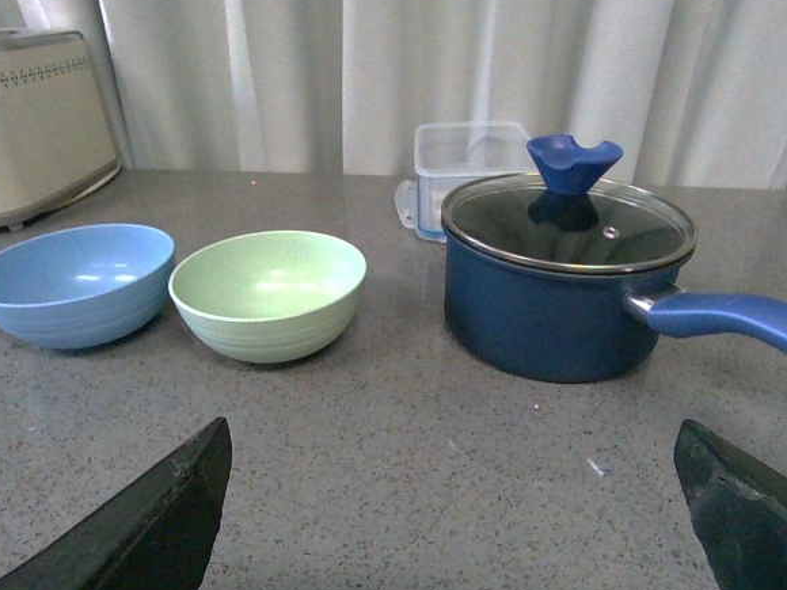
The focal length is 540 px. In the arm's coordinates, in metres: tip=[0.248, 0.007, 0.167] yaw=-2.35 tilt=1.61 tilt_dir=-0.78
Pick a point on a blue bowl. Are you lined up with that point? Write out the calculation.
Blue bowl: at (73, 288)
Where the gripper would land, going straight down: below the picture
Error right in the picture ~ -0.274 m
Error up in the picture ~ 0.313 m
Picture right, in the arm's axes = (cos(yaw), sin(yaw)) = (cos(-2.35), sin(-2.35)) = (-0.703, -0.711)
Picture up, in the arm's axes = (-sin(yaw), cos(yaw)) = (0.711, -0.703)
Move = error right * picture right + error up * picture up = -0.274 * (-0.703, -0.711) + 0.313 * (0.711, -0.703) = (0.415, -0.025) m
Target = tip + move = (0.248, 0.007) + (0.415, -0.025) = (0.663, -0.018) m
Length of the move = sqrt(0.415**2 + (-0.025)**2) = 0.416 m
Lined up (within 0.02 m)? 0.416 >= 0.02, so no
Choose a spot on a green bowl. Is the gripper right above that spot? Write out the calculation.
Green bowl: at (269, 297)
Where the gripper would land, going straight down: below the picture
Error right in the picture ~ -0.114 m
Error up in the picture ~ 0.303 m
Picture right, in the arm's axes = (cos(yaw), sin(yaw)) = (cos(-2.35), sin(-2.35)) = (-0.703, -0.711)
Picture up, in the arm's axes = (-sin(yaw), cos(yaw)) = (0.711, -0.703)
Move = error right * picture right + error up * picture up = -0.114 * (-0.703, -0.711) + 0.303 * (0.711, -0.703) = (0.296, -0.132) m
Target = tip + move = (0.248, 0.007) + (0.296, -0.132) = (0.544, -0.125) m
Length of the move = sqrt(0.296**2 + (-0.132)**2) = 0.324 m
Lined up (within 0.02 m)? 0.324 >= 0.02, so no
